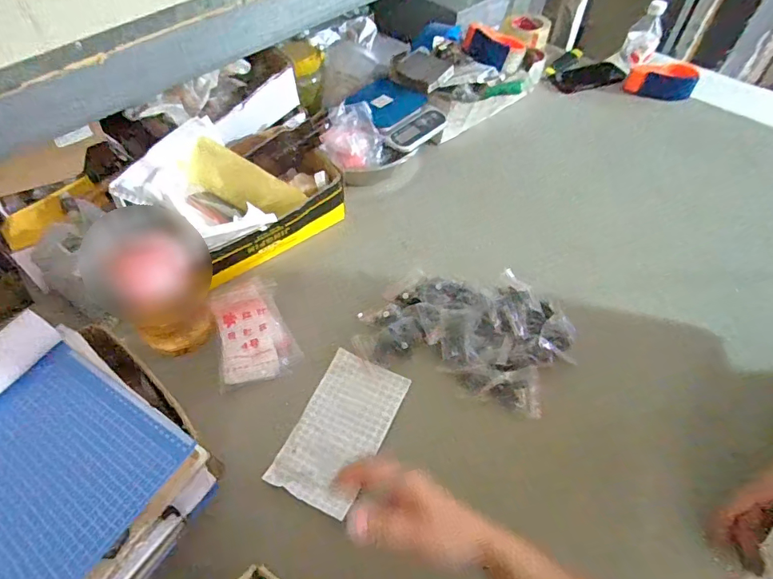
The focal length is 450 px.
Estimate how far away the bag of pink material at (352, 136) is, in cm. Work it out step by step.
Edge pixels: (351, 104), (351, 170)
Physical size ≈ 12.9 cm
Size in the image = 170 - 104 = 66 px
Depth = focal length · physical size / size in the image = 450 · 12.9 / 66 = 88.0 cm
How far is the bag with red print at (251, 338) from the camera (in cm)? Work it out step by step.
Edge pixels: (231, 286), (274, 378)
Physical size ≈ 16.9 cm
Size in the image = √((274 - 231)² + (378 - 286)²) = 102 px
Depth = focal length · physical size / size in the image = 450 · 16.9 / 102 = 74.6 cm
